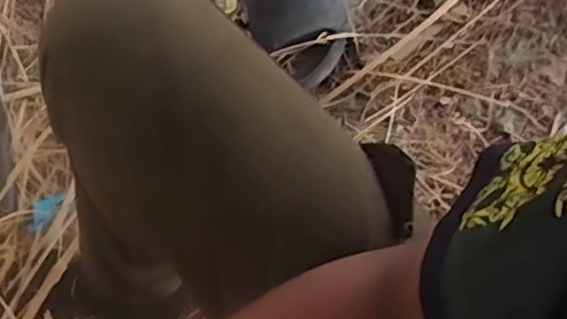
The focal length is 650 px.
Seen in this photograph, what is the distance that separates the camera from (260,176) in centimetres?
40.7

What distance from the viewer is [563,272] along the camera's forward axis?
0.252 m

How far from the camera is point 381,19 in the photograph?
2.902ft

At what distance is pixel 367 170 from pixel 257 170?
8.3 centimetres

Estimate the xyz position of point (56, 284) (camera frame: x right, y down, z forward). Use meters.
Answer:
(-0.256, 0.141, 0.704)

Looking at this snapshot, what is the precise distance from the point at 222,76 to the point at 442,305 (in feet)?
0.602

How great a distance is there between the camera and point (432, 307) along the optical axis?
0.322 m

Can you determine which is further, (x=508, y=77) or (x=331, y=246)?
(x=508, y=77)

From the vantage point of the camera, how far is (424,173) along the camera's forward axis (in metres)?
0.811

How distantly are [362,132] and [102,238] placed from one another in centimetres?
34.7

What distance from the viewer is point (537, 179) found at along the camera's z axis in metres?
0.297

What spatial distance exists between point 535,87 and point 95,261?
0.574 m

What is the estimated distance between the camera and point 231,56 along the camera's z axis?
0.404 metres

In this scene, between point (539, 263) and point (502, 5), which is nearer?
point (539, 263)

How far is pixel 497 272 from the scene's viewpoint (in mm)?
284

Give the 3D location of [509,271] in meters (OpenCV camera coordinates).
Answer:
(0.091, 0.046, 0.279)

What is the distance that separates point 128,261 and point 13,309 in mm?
176

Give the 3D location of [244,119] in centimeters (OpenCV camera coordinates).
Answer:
(-2.5, -2.5, 40.3)

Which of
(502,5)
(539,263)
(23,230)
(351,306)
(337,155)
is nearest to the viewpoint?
(539,263)

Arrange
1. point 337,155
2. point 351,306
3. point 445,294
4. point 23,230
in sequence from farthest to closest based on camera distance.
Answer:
point 23,230 > point 337,155 > point 351,306 > point 445,294

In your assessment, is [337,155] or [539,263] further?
[337,155]

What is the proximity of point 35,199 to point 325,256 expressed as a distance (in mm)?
532

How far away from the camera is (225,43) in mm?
403
